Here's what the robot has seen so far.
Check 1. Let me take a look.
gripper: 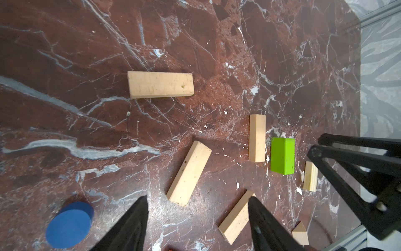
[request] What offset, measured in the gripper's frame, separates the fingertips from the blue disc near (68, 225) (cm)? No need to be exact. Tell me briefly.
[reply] 11 cm to the left, 4 cm down and 1 cm forward from the fingertips.
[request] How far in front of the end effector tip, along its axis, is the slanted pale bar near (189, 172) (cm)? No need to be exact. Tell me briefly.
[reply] 7 cm in the pointing direction.
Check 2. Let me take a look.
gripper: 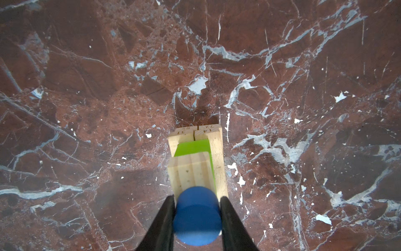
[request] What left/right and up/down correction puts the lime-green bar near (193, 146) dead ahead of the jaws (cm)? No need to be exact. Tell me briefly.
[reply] That's 0 cm to the left and 2 cm up.
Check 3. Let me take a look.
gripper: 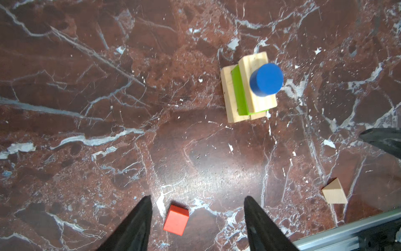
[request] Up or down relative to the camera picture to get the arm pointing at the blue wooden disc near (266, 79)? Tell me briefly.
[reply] Up, as the camera sees it.
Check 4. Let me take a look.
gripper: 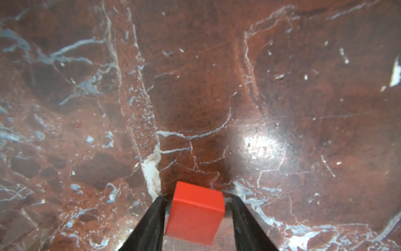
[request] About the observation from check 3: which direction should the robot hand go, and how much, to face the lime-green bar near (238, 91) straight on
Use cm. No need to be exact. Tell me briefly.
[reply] Approximately 5 cm to the right and 4 cm up.
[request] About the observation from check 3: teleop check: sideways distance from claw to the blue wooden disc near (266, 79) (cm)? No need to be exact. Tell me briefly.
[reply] It comes to 7 cm to the right.
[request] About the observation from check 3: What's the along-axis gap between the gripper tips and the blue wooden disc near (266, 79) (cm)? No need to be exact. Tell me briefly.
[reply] Approximately 9 cm.
